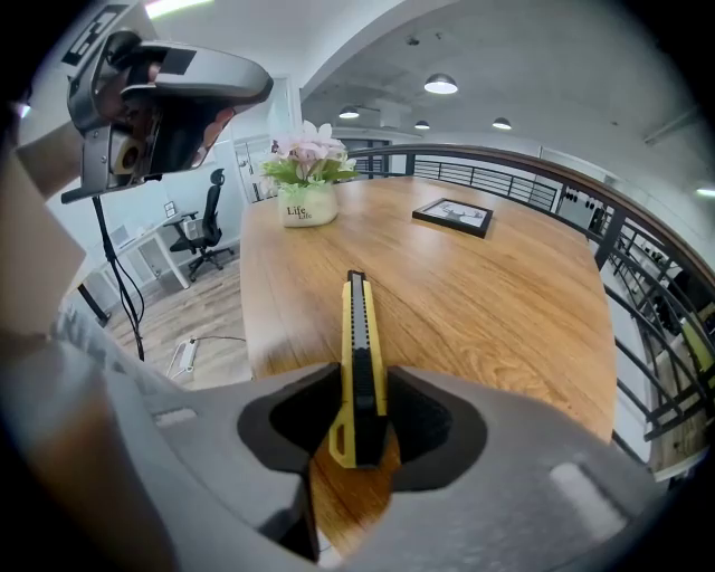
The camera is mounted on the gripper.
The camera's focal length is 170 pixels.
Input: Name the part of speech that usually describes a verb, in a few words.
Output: An adverb
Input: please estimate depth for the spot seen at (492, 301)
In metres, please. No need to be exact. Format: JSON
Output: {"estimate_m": 0.15}
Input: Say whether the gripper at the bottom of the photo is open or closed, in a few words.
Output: Closed around an object
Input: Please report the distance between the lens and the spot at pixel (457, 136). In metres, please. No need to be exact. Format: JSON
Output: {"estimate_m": 3.87}
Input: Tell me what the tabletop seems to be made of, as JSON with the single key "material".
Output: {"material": "wood"}
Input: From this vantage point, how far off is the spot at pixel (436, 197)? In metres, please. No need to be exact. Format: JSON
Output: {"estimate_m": 0.50}
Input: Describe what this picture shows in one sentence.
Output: A gripper holds a yellow and black utility knife over a table with a vase of pink flowers and a framed picture on it, in a bright office with railings nearby.
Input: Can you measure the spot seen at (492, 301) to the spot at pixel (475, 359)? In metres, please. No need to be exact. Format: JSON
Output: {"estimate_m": 0.08}
